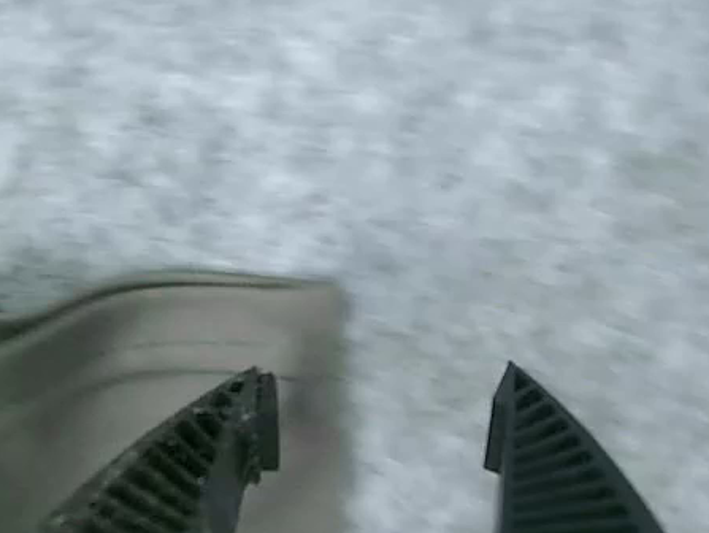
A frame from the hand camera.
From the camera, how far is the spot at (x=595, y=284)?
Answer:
~15.5 cm
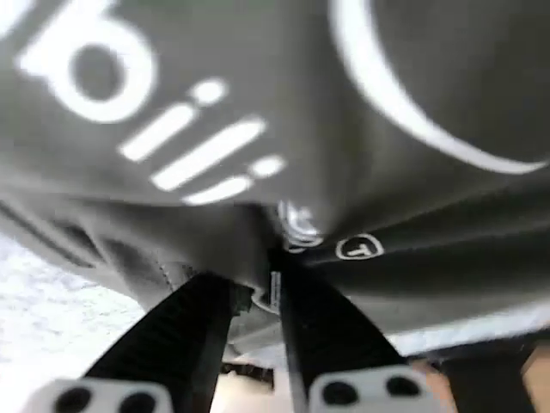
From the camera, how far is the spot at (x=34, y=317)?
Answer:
~17.3 cm
